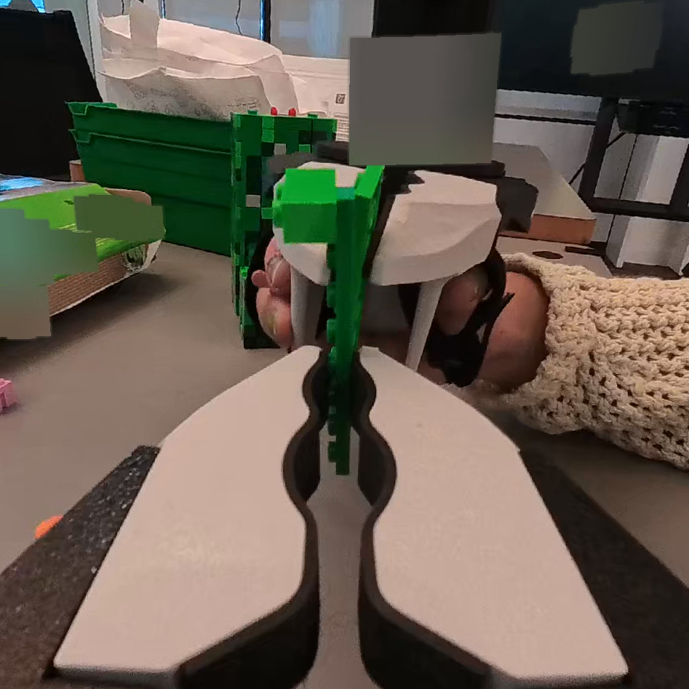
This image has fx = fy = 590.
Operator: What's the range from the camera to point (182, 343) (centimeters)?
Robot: 40.8 centimeters
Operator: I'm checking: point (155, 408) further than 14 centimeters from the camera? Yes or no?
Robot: yes
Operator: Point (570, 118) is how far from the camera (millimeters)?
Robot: 3835 millimeters
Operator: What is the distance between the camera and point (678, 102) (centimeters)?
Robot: 251.6 centimeters
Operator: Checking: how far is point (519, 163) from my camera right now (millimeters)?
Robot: 1367 millimeters
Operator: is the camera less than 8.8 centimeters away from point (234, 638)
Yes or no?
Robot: yes
